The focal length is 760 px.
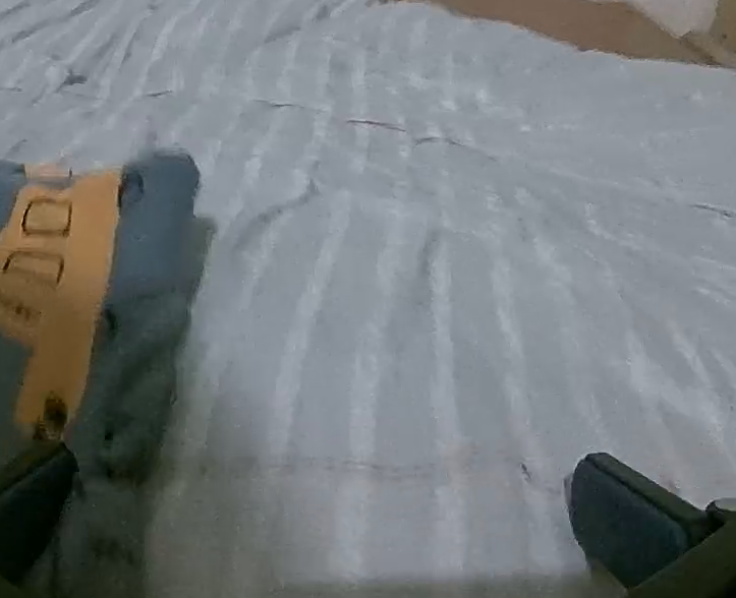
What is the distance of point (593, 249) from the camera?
10.80 inches

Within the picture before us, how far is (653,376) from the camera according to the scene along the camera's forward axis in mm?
205

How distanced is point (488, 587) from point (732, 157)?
0.352 m

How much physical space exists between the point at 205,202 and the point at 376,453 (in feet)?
0.401

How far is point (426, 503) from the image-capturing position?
15.0 centimetres

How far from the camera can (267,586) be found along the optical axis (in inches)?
5.01

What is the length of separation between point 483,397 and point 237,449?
0.204ft

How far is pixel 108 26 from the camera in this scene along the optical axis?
1.344 feet

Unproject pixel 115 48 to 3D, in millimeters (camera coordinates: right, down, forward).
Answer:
(-135, -135, 378)

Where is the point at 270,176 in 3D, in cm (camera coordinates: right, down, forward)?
(-3.6, -4.5, 27.4)

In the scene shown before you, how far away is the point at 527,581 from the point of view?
0.136 m

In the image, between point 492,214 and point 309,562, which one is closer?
point 309,562

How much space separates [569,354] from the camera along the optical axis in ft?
0.680

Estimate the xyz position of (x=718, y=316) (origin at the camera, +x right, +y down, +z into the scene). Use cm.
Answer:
(12.4, 0.7, 24.9)

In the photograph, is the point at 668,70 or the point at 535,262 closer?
the point at 535,262

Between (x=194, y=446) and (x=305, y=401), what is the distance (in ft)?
0.099

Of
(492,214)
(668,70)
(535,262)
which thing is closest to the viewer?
(535,262)

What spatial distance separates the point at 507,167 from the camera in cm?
32.6

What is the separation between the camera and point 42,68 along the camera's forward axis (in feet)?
1.139

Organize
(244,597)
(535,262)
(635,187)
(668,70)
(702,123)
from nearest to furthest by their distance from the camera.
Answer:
1. (244,597)
2. (535,262)
3. (635,187)
4. (702,123)
5. (668,70)

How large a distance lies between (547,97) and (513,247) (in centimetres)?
18.9

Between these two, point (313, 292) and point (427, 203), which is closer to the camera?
point (313, 292)

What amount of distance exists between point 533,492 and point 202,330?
0.302ft
